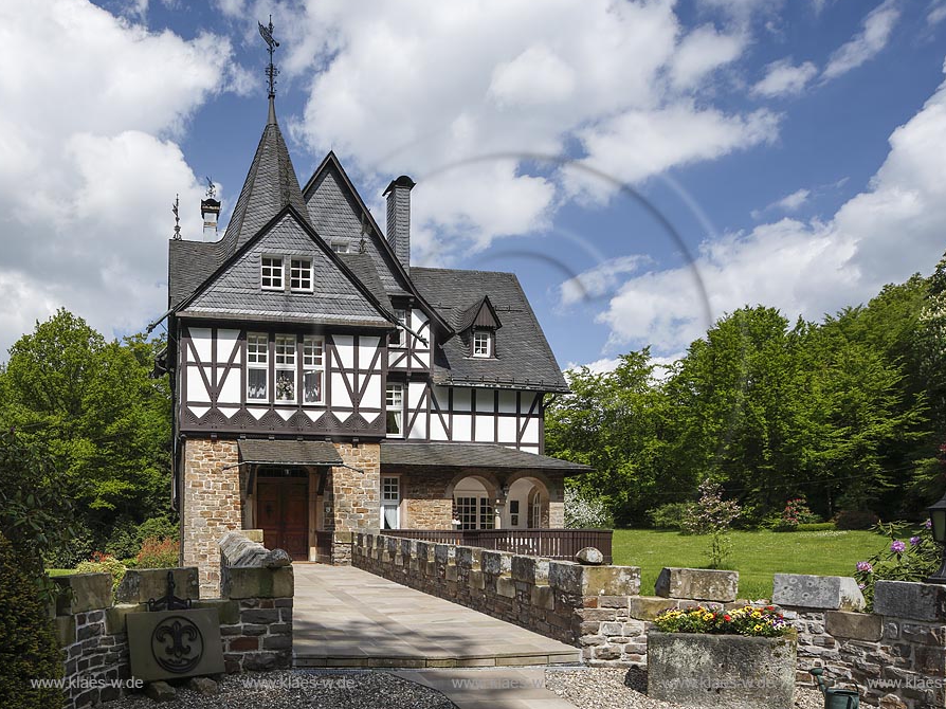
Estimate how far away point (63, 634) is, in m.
6.980
